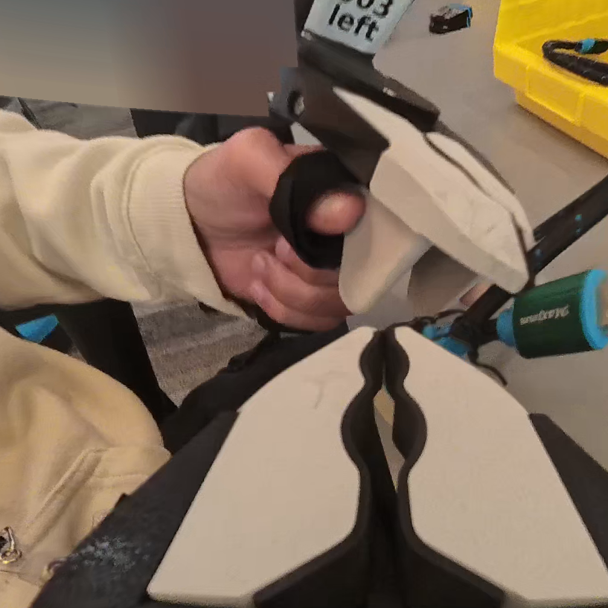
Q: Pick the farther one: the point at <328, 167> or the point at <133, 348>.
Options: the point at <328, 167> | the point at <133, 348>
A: the point at <133, 348>
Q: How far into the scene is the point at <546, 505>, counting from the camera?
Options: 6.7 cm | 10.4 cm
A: 6.7 cm
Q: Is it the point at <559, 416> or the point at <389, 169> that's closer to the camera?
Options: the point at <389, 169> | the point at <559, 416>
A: the point at <389, 169>
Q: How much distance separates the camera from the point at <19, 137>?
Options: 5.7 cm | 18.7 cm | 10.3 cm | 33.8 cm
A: 33.8 cm
